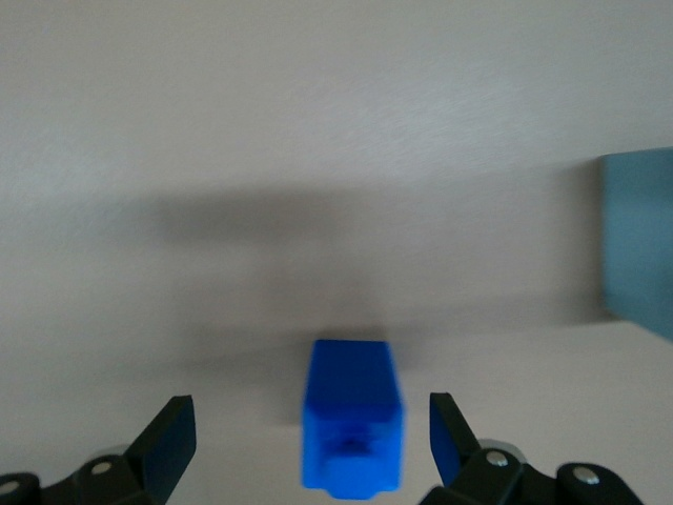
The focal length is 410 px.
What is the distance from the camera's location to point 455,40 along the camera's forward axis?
214 millimetres

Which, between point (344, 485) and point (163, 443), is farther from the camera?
point (344, 485)

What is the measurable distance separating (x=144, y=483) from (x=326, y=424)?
0.082 m

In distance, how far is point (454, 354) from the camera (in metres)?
0.247

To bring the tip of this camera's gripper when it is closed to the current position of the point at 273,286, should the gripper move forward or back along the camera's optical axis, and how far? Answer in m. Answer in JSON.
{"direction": "forward", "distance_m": 0.084}

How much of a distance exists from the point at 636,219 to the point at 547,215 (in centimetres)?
4.2

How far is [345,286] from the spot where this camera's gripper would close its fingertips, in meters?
0.091

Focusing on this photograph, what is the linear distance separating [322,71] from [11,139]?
177mm

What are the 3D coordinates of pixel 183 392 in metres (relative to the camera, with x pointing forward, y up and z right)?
(0.252, -0.087, -0.099)

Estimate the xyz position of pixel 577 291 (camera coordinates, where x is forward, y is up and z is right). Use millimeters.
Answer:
(239, -23, 140)

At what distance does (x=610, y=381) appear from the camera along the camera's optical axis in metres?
0.249

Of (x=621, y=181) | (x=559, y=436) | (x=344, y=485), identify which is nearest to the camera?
(x=344, y=485)

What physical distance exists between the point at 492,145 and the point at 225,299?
0.579 feet

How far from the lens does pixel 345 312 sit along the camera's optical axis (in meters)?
0.242

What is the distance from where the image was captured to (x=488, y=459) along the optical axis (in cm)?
9.4

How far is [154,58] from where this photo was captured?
0.216 m

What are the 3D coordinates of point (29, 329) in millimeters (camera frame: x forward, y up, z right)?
(245, -47, -190)

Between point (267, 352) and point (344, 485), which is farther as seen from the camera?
point (267, 352)

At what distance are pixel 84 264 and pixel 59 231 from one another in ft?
0.076

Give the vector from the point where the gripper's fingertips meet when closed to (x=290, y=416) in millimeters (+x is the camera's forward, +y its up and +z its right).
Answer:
(100, -49, -22)

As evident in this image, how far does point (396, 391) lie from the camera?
0.620 feet

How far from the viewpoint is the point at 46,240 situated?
0.234m

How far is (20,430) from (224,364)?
14.1cm

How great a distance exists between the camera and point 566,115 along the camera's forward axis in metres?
0.220

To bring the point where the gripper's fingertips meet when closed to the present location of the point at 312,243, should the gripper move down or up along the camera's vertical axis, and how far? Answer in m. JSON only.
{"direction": "up", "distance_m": 0.059}

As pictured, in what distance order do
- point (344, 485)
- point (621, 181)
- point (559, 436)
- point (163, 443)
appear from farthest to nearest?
point (559, 436) > point (621, 181) > point (344, 485) > point (163, 443)

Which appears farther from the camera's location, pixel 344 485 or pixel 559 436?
pixel 559 436
